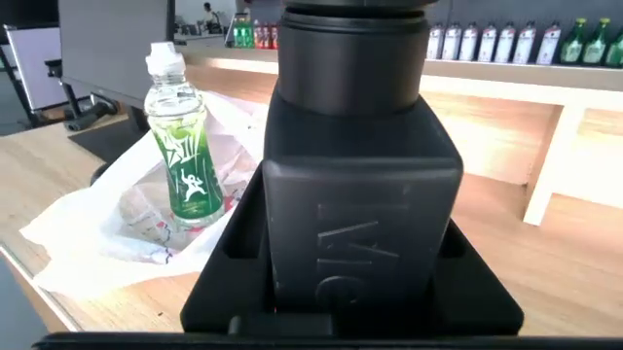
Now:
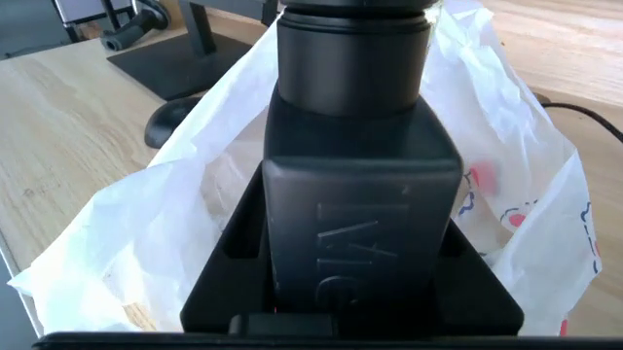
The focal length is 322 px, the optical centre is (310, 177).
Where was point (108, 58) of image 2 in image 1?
[68, 137]
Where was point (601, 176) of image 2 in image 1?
hidden
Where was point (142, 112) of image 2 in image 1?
[91, 170]
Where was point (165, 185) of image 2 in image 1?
[96, 197]
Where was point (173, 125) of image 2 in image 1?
hidden
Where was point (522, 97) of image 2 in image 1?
hidden
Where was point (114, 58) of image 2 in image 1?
[73, 137]
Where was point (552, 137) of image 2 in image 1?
hidden
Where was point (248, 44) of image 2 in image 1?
hidden
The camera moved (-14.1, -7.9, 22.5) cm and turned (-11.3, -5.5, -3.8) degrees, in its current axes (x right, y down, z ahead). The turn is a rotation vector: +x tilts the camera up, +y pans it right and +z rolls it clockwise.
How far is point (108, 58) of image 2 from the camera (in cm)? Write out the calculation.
Same point in image 1: (68, 137)
Lens distortion: small
With the camera's turn undone = (68, 137) rotated by (11.3, 5.5, 3.8) degrees = (108, 60)
Parallax in y = 60 - 58 = 2 px, too small to triangulate
Depth by eye ≈ 53.5 cm
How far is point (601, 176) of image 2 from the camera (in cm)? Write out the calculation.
Same point in image 1: hidden, so can't triangulate
Depth by eye ≈ 27.3 cm
